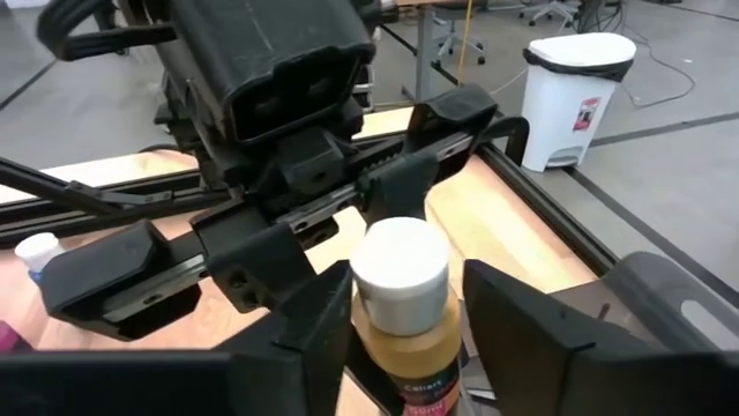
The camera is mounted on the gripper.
Relative to the camera, the point at [72, 88] sits at a depth of 297 cm.
Relative to the camera, the point at [199, 179] sits at a depth of 50 cm.
Relative to the camera, the point at [706, 192] sits at a depth of 179 cm.
Relative to the camera, the point at [442, 49] sits at a depth of 333 cm.
Relative to the camera, the point at [12, 74] sits at a depth of 318 cm.
